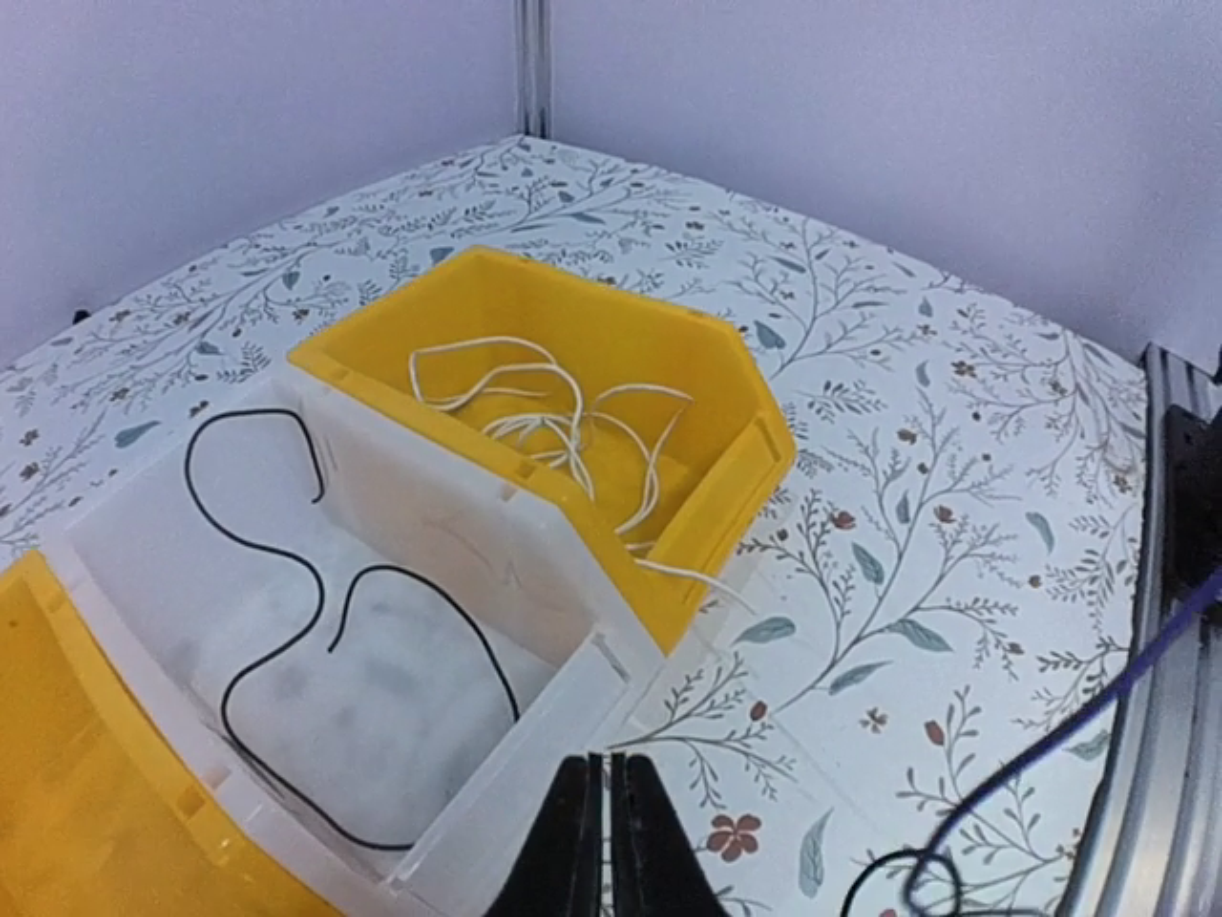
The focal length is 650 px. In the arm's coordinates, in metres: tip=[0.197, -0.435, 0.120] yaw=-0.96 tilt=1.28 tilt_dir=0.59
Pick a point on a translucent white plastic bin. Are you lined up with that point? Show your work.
Translucent white plastic bin: pixel (388, 726)
Where the gripper would land, going straight down: (589, 889)
Offset right in the image ≈ -0.071 m
Offset up in the image ≈ 0.054 m
Image right, in the arm's axes = (cos(yaw), sin(yaw)) = (cos(-0.96), sin(-0.96)) = (0.574, -0.819)
Image up, in the arm's axes = (-sin(yaw), cos(yaw)) = (0.819, 0.574)
Move = offset right · image right + offset up · image up = -0.071 · (0.574, -0.819) + 0.054 · (0.819, 0.574) = (0.003, 0.089) m
New position = tip + move = (0.197, -0.435) + (0.003, 0.089) = (0.200, -0.346) m
Distance to move = √(0.003² + 0.089²) = 0.089 m
Lined up (within 0.02 m)? 0.089 ≥ 0.02, so no
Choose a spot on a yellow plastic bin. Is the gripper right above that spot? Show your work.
Yellow plastic bin: pixel (489, 306)
Where the gripper would land, going straight down: (589, 889)
Offset right in the image ≈ -0.054 m
Offset up in the image ≈ 0.245 m
Image right, in the arm's axes = (cos(yaw), sin(yaw)) = (cos(-0.96), sin(-0.96)) = (0.574, -0.819)
Image up, in the arm's axes = (-sin(yaw), cos(yaw)) = (0.819, 0.574)
Move = offset right · image right + offset up · image up = -0.054 · (0.574, -0.819) + 0.245 · (0.819, 0.574) = (0.170, 0.185) m
New position = tip + move = (0.197, -0.435) + (0.170, 0.185) = (0.367, -0.250) m
Distance to move = √(0.170² + 0.185²) = 0.251 m
Lined up (within 0.02 m)? 0.251 ≥ 0.02, so no
